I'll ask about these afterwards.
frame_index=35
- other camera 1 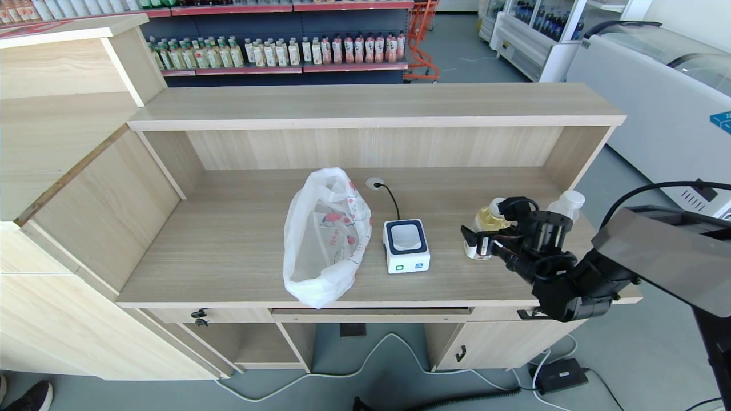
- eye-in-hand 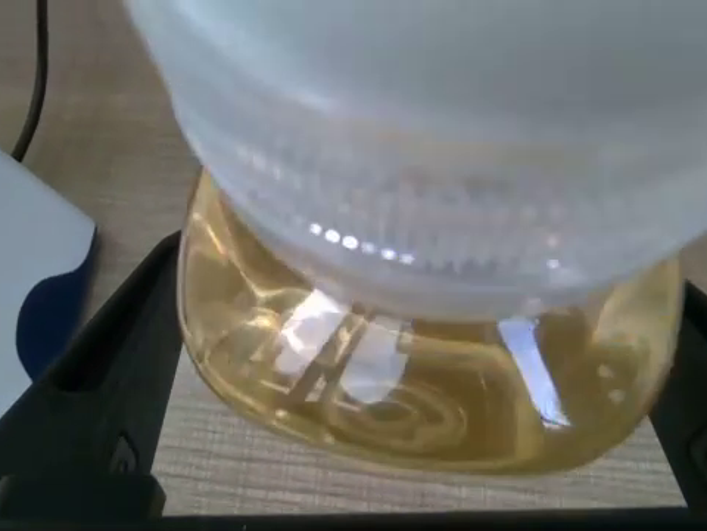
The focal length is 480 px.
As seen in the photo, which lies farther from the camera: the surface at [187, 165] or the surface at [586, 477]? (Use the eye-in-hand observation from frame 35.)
the surface at [187, 165]
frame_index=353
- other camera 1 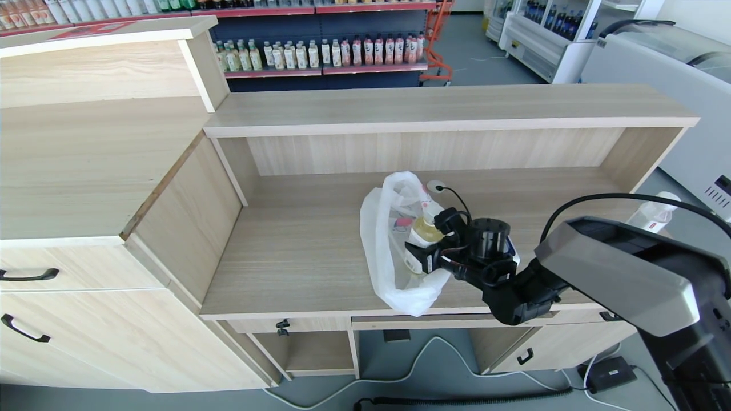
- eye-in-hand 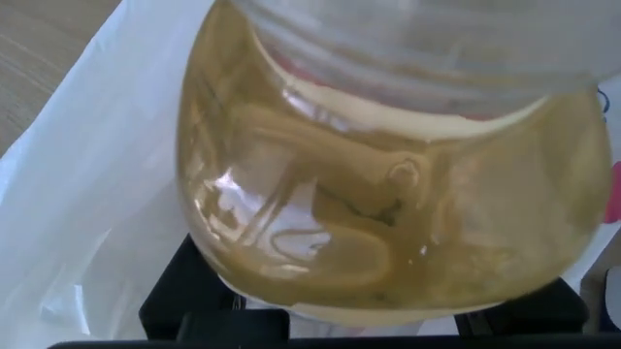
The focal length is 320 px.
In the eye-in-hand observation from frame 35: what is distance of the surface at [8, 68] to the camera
260 mm
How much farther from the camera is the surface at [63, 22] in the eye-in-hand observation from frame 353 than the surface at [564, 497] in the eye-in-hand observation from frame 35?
81 mm
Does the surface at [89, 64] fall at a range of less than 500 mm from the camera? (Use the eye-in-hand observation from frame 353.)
yes
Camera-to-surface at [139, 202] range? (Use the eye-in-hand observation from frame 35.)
215 mm
